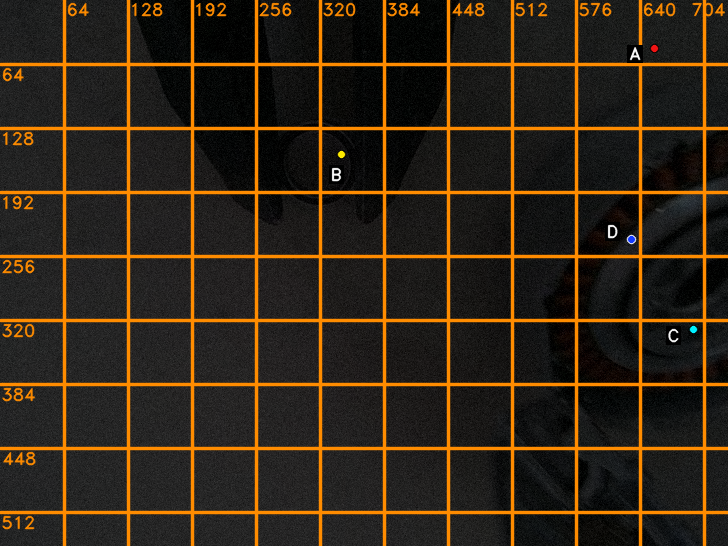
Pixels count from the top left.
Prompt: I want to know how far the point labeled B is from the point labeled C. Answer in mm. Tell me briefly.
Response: The distance is about 99 mm.

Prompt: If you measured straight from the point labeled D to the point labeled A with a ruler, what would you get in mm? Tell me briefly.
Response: I get 42 mm.

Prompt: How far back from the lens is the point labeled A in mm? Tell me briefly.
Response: 97 mm.

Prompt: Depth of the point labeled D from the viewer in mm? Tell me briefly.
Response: The point labeled D sits about 99 mm away.

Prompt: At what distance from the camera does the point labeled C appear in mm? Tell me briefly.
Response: 113 mm.

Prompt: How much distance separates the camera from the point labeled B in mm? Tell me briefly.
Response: 95 mm from the camera.

